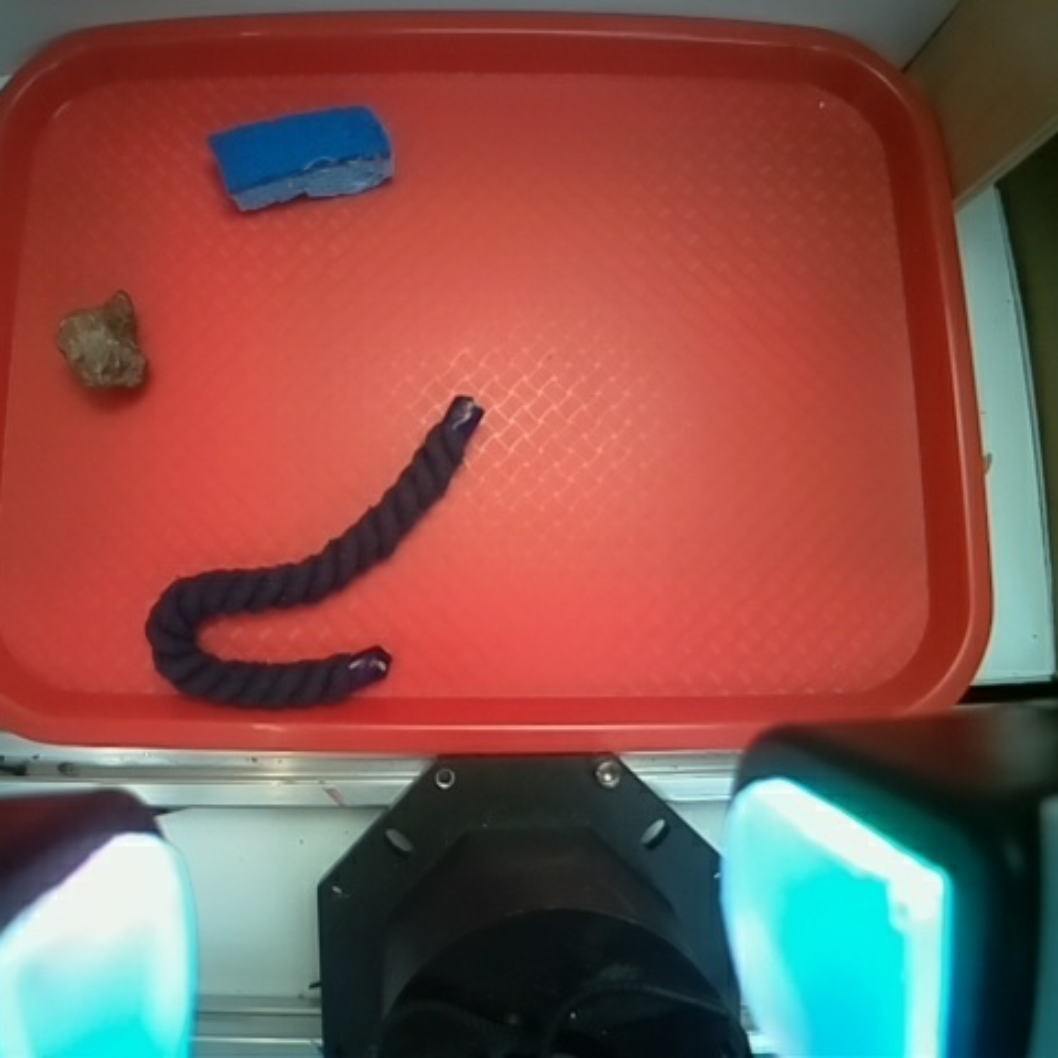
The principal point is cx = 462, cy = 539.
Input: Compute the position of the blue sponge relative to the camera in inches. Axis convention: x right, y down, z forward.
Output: (-2.0, -5.9, 10.9)
